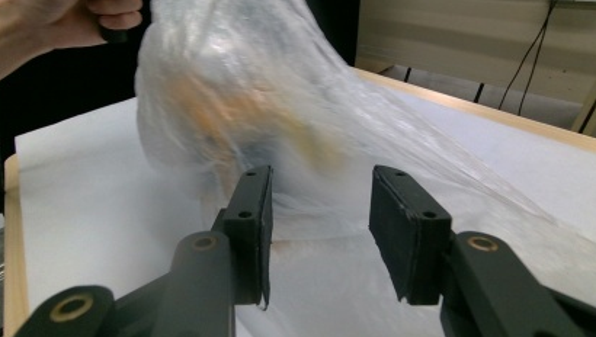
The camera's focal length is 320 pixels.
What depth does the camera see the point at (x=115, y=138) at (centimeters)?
about 46.3cm
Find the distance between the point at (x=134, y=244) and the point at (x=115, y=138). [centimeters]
about 23.7cm
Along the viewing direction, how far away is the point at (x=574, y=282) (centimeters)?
about 22.3cm
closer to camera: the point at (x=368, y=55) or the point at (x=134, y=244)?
the point at (x=134, y=244)
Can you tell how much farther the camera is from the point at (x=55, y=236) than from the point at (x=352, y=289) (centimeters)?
about 8.2cm
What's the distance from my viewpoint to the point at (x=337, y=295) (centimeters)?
about 23.0cm
